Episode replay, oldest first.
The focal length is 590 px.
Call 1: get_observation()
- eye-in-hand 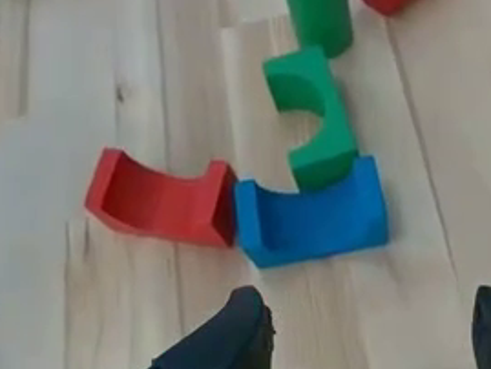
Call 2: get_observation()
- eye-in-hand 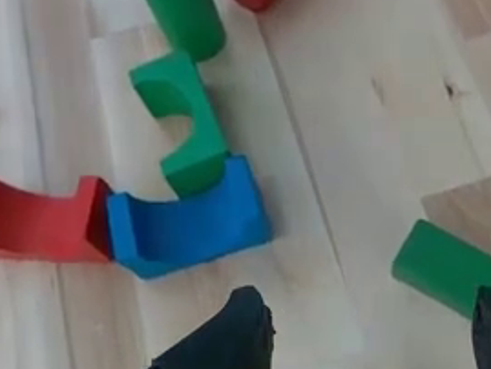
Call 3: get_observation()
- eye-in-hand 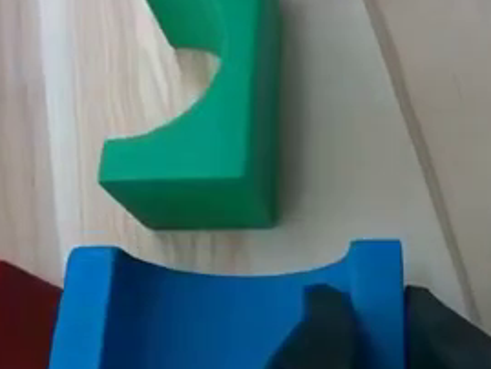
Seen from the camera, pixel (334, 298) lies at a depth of 98 mm.
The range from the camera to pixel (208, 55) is 160 mm.
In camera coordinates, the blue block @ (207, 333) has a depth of 116 mm.
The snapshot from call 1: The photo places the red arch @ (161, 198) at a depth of 282 mm.
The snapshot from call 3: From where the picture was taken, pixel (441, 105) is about 140 mm away.
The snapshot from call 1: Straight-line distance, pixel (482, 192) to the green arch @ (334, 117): 74 mm.
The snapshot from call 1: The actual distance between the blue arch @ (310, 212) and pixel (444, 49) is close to 113 mm.
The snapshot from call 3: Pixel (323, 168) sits 140 mm from the camera.
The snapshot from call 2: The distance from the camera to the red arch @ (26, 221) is 277 mm.
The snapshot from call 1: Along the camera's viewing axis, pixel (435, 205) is 257 mm out.
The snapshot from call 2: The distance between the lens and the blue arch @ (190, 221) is 261 mm.
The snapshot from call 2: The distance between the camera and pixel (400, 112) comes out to 276 mm.
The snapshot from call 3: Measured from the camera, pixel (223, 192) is 118 mm away.
